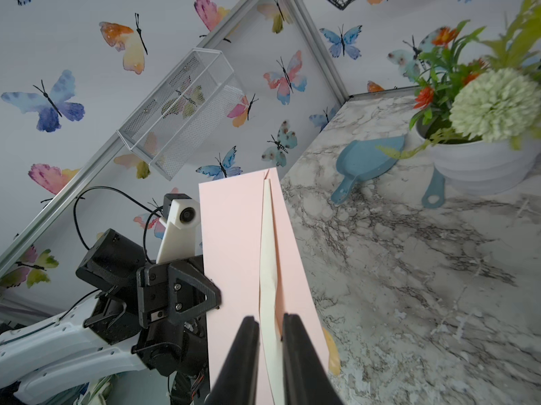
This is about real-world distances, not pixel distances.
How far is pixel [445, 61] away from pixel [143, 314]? roughly 448 millimetres
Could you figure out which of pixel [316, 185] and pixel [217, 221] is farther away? pixel [316, 185]
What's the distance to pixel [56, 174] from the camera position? roughly 533 millimetres
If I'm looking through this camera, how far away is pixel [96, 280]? roughly 284 millimetres
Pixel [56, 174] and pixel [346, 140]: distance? roughly 736 millimetres
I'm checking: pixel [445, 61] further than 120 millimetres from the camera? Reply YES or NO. YES
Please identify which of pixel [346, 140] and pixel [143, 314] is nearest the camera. pixel [143, 314]
